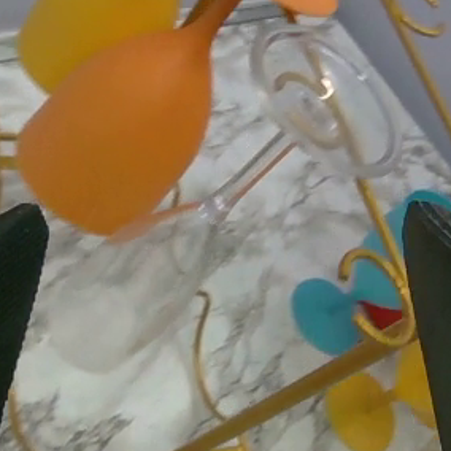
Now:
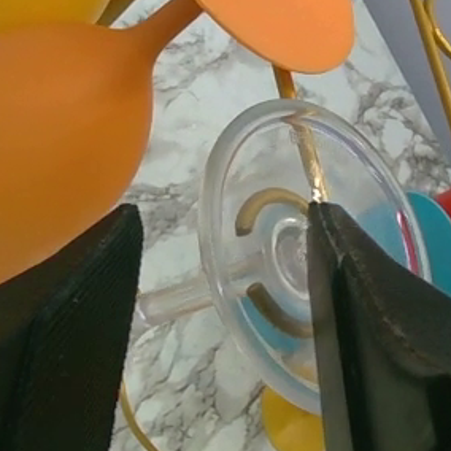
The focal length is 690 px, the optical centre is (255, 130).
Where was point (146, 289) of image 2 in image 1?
[214, 306]
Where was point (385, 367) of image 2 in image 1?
on the gripper
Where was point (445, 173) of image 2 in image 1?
out of view
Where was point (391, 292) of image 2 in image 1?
on the gripper
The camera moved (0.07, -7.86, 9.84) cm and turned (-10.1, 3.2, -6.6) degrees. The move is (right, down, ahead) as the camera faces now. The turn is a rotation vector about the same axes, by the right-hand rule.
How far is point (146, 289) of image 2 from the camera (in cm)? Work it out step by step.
In image 1: (214, 306)
Lens distortion: small
Corrected for the turn = (214, 306) rotated by (10.1, -3.2, 6.6) degrees = (164, 174)
Shift in y = 174 - 289 = -115 px
Pixels from centre = 174 - 130 = 44 px
Depth = (focal length · move down - pixels from centre · move ahead) / shift = (690 · (-7.86) - 44 · 9.84) / (-115) = (-5423.4 - 432.96) / (-115) = -5856.36 / (-115) = 50.9 cm
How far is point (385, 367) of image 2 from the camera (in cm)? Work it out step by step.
In image 1: it moves with the camera, so can't triangulate
Depth by eye ≈ 6.2 cm
